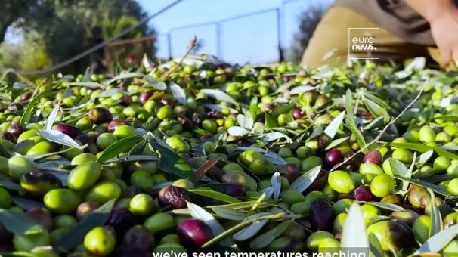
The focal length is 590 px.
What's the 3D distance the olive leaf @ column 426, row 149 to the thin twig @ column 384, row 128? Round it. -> Around 3 centimetres.
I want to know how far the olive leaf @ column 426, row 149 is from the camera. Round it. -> Roughly 37 centimetres from the viewpoint.
